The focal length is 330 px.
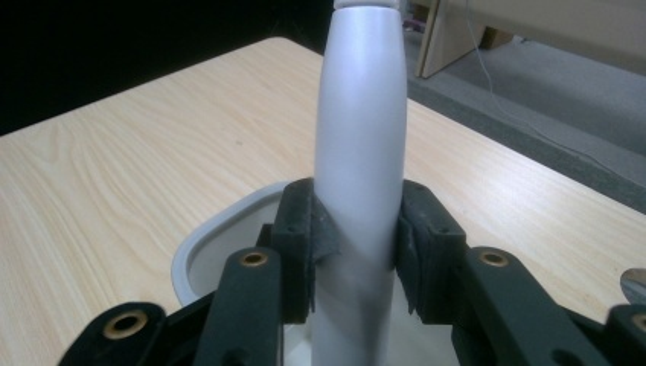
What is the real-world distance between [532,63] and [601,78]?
0.29 meters

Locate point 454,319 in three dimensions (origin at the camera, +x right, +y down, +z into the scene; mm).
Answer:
(30, 31, 75)

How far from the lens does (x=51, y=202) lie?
30.2 cm

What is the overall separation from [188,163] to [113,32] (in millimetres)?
267

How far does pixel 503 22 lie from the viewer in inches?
47.11

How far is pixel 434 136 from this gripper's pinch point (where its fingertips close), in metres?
0.28

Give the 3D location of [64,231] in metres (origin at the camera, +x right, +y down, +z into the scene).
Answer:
(-0.220, 0.040, 0.280)

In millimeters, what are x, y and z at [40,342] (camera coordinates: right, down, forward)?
(-188, 106, 220)

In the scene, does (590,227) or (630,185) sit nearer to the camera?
(590,227)

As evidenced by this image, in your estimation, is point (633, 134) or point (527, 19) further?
point (633, 134)

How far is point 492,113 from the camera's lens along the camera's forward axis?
1.31 meters

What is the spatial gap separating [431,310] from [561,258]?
250mm

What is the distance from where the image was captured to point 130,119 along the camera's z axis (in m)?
0.39

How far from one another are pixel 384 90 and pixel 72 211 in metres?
0.32

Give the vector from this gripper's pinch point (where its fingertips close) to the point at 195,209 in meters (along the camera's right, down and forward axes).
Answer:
(-0.122, 0.015, 0.183)

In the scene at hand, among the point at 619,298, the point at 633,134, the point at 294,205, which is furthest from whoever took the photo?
the point at 633,134

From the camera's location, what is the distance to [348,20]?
0.08 meters

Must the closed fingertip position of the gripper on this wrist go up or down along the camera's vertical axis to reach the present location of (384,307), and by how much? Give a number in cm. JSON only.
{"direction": "down", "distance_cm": 2.8}

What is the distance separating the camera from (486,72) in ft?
4.97

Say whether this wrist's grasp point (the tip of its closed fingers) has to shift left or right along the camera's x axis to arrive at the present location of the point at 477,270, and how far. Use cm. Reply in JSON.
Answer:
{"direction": "right", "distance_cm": 2.2}

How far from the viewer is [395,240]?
0.307 feet

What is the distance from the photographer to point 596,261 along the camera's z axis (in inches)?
10.22

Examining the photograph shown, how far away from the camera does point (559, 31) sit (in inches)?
43.10

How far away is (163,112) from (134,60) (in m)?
0.15

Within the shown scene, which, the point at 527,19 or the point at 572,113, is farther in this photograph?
the point at 572,113

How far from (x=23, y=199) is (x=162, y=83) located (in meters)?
0.21

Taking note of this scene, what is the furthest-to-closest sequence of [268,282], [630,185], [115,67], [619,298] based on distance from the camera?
[630,185]
[115,67]
[619,298]
[268,282]
